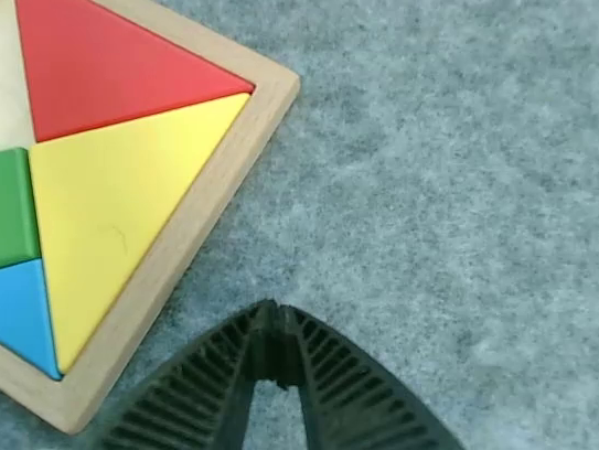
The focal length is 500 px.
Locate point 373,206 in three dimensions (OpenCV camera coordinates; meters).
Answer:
(0.023, -0.006, 0.151)

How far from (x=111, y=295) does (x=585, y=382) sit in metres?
0.133

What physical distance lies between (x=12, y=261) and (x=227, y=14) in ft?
0.339

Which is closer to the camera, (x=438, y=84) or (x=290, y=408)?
(x=290, y=408)

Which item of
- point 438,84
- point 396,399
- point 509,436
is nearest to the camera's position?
point 396,399

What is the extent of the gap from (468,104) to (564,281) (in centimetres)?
6.1

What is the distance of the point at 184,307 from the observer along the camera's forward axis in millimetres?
146

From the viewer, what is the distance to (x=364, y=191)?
0.152 m

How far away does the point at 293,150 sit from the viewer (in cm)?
15.7

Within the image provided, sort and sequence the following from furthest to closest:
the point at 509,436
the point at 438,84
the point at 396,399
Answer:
the point at 438,84 > the point at 509,436 > the point at 396,399

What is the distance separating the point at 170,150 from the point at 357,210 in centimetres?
5.9

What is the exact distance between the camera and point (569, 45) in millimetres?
161

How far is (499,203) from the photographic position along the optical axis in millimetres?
150

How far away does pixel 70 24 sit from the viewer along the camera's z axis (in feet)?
0.531

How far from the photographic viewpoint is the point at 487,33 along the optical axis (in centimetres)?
16.4

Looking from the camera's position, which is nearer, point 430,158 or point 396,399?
point 396,399

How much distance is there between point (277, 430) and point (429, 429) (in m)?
0.063

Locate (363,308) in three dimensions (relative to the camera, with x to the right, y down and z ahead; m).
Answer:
(0.019, 0.024, 0.144)

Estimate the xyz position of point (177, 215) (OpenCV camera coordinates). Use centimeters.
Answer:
(-3.5, -0.3, 14.5)

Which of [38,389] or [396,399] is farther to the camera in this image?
[38,389]

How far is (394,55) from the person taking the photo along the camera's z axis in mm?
163

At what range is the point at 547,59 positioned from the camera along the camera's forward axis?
0.161 m

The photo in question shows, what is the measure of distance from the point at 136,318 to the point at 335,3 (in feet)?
0.394
